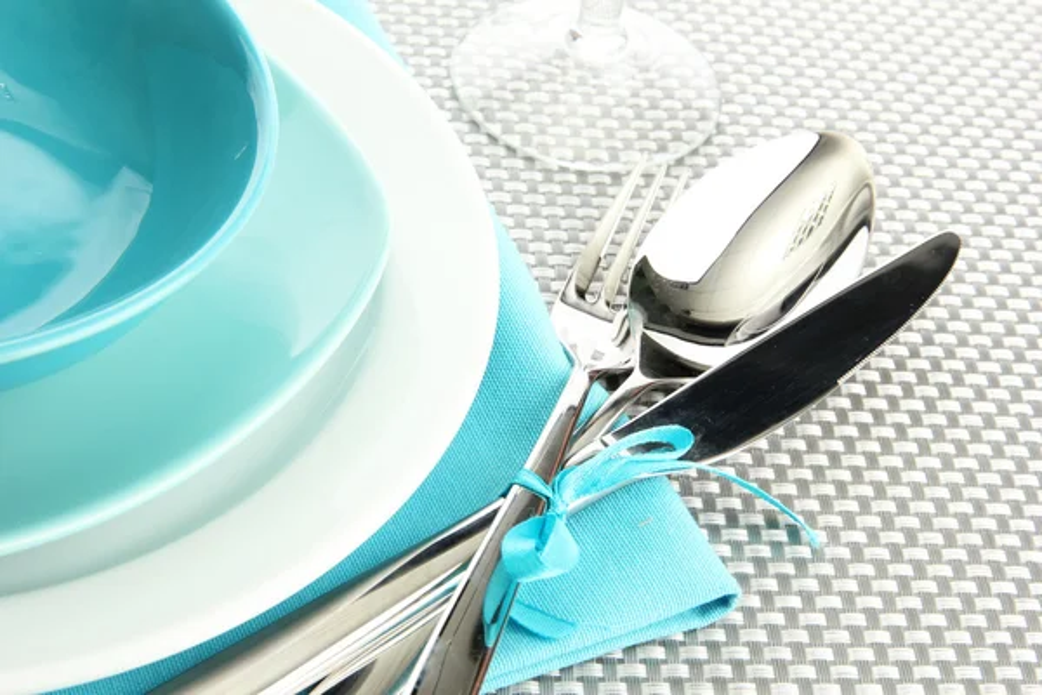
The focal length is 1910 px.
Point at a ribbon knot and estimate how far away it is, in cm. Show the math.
Location: (570, 496)
Opposite edges: (483, 603), (692, 440)
Apparent span = sqrt((692 - 483)^2 + (603 - 440)^2) = 265 px
Real span: about 5.0 cm
Distance from the camera = focal length * real span / apparent span = 1910 * 5.0 / 265 = 36.0 cm
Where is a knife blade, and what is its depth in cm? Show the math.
Location: (799, 358)
Opposite edges: (601, 445), (959, 247)
Apparent span = sqrt((959 - 601)^2 + (445 - 247)^2) = 409 px
Real span: about 8.6 cm
Distance from the camera = focal length * real span / apparent span = 1910 * 8.6 / 409 = 40.2 cm
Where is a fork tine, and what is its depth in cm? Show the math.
Location: (631, 242)
Opposite edges: (603, 304), (664, 165)
Apparent span = sqrt((664 - 603)^2 + (304 - 165)^2) = 152 px
Real span: about 3.4 cm
Distance from the camera = focal length * real span / apparent span = 1910 * 3.4 / 152 = 42.7 cm
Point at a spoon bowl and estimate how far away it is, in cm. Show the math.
Location: (744, 259)
Opposite edges: (573, 440), (858, 145)
Apparent span = sqrt((858 - 573)^2 + (440 - 145)^2) = 410 px
Real span: about 9.2 cm
Distance from the camera = focal length * real span / apparent span = 1910 * 9.2 / 410 = 42.9 cm
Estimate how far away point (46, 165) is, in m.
0.37
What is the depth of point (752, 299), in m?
0.42
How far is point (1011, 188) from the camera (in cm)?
49.0
